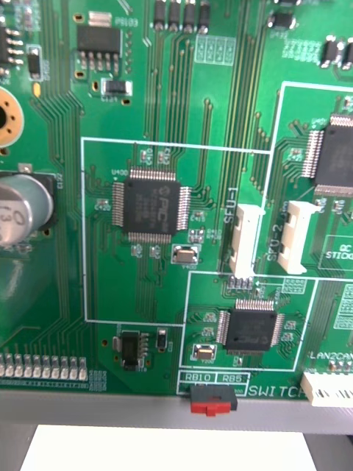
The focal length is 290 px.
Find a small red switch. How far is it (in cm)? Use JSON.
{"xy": [214, 401], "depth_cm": 6.2}
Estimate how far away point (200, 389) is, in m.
0.065
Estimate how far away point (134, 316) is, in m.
0.060
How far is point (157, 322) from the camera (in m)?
0.061
